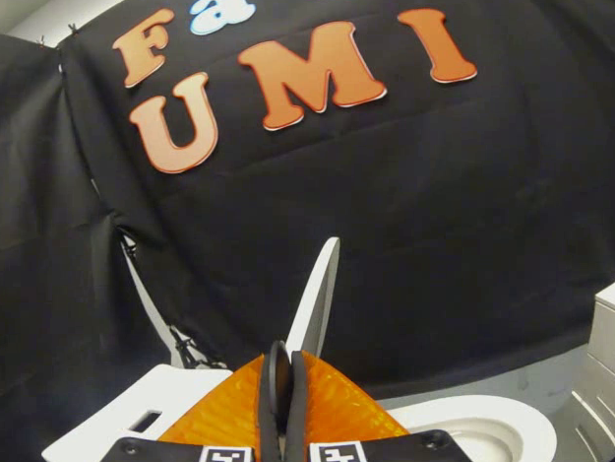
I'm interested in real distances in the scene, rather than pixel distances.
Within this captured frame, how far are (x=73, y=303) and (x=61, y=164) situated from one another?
1.935 feet

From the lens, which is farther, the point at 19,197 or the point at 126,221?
the point at 126,221

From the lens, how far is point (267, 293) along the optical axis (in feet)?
3.439

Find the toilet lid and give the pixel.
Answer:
[317, 295]

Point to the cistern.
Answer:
(135,417)

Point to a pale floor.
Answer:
[529,372]

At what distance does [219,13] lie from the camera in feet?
2.620

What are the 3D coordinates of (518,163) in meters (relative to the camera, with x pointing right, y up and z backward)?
(0.615, 0.222, -0.775)

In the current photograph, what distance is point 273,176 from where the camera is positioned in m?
0.924

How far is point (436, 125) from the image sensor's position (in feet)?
2.613

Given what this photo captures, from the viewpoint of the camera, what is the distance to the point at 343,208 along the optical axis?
0.906 m

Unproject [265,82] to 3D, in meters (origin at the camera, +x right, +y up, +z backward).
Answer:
(-0.117, 0.499, -0.846)

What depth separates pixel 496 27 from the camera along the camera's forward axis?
66.6 cm

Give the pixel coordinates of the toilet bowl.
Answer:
(489,438)

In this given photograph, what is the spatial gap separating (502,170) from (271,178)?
68.0cm

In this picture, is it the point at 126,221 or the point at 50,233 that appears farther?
the point at 126,221

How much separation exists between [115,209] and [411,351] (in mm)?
1225

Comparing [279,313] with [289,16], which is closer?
[289,16]

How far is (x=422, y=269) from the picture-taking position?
907 millimetres

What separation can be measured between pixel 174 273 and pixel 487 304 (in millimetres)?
1117

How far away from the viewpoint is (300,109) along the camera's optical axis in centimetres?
85.5
